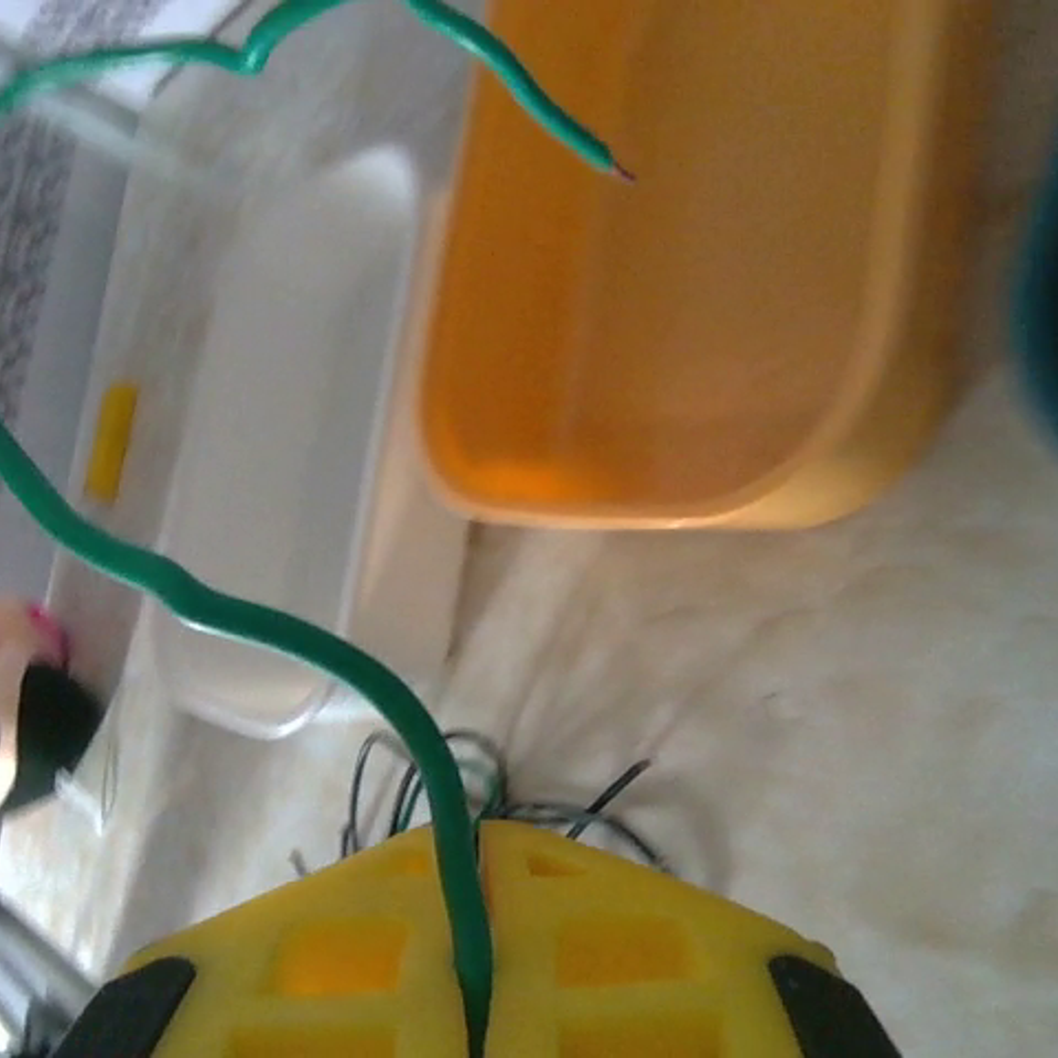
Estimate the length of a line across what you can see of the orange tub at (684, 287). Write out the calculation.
Real size ≈ 16.5 cm
Edge pixels: (439, 260), (970, 266)
Size in pixels = √((970 − 439)² + (266 − 260)²) = 531 px
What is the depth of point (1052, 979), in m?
0.195
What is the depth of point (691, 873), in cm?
26.4
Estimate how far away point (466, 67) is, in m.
0.434
